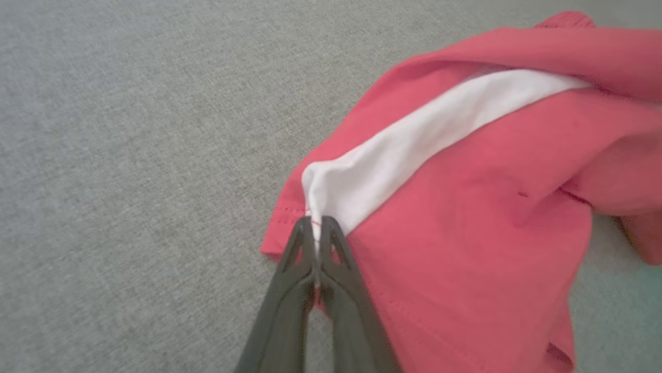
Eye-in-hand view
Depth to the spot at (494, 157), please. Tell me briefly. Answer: Looks like 12.4 centimeters.
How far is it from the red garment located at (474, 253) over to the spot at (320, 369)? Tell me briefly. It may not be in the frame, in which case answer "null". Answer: Around 7.0 centimeters.
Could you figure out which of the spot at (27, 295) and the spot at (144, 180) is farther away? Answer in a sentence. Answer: The spot at (144, 180) sits farther back.
